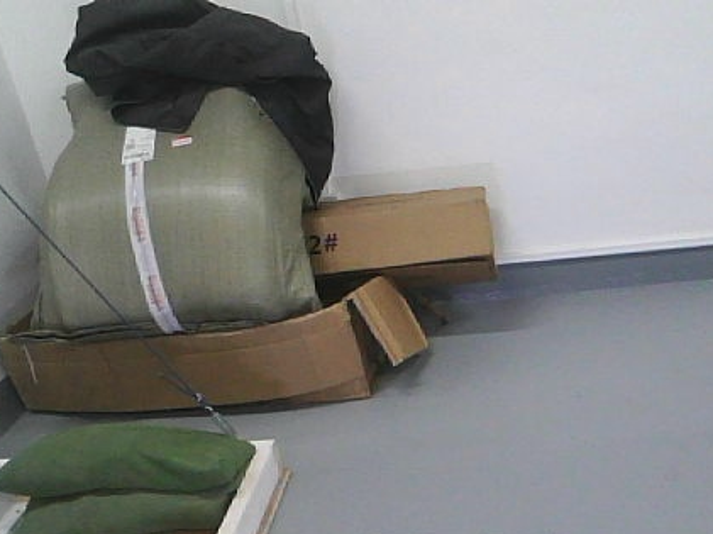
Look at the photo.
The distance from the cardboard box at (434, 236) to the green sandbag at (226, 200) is 52 cm.
